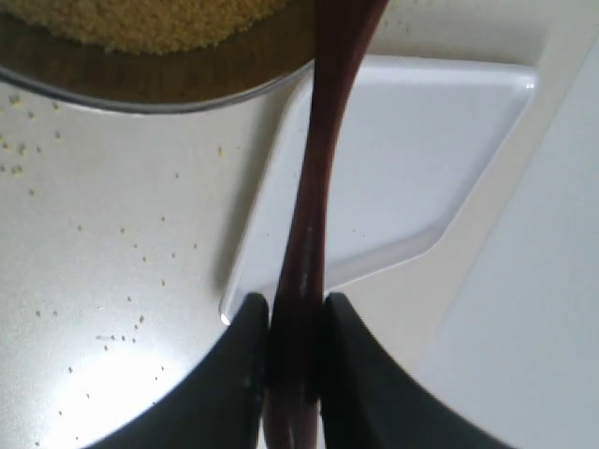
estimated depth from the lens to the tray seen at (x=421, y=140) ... 33.0 centimeters
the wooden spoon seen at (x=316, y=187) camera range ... 10.5 centimeters
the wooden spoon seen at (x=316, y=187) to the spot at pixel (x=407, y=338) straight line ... 61.9 centimeters
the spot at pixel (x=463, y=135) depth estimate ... 36.6 centimeters
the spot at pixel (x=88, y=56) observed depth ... 10.9 centimeters
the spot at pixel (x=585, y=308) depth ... 50.6 centimeters
